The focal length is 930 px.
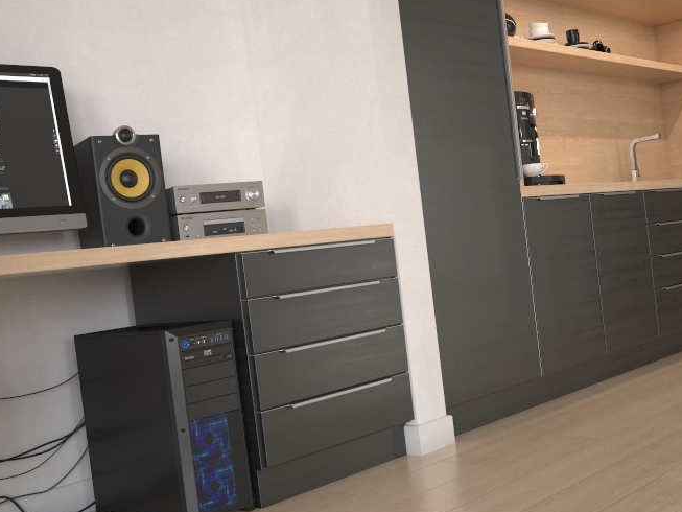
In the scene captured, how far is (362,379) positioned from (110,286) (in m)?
0.83

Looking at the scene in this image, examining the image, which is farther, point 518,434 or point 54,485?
point 518,434

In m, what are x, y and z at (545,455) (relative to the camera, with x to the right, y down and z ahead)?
(0.61, 0.60, 2.73)

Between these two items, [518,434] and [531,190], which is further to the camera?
[531,190]

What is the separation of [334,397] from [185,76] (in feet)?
4.02

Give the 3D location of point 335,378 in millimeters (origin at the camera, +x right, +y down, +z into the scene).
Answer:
(-14, 362, 2730)

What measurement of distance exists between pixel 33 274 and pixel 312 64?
1240mm

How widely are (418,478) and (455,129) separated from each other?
4.08 ft

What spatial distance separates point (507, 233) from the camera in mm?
3405

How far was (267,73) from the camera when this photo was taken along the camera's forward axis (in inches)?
131

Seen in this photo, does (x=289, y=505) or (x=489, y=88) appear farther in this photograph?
(x=489, y=88)

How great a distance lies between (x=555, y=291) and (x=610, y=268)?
1.52 feet

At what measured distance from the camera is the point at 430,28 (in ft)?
10.4

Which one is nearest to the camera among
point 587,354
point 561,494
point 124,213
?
point 561,494

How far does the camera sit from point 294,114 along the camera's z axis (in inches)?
128

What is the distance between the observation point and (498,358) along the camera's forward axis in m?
3.30

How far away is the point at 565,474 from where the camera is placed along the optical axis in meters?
2.47

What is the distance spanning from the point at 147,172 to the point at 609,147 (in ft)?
10.7

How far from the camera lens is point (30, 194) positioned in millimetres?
2569

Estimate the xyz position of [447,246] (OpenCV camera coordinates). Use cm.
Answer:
(36, -3, 315)

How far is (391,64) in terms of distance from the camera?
3.02m

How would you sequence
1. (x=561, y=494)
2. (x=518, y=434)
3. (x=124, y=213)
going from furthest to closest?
(x=518, y=434), (x=124, y=213), (x=561, y=494)

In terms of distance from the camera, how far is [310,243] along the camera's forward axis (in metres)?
2.71
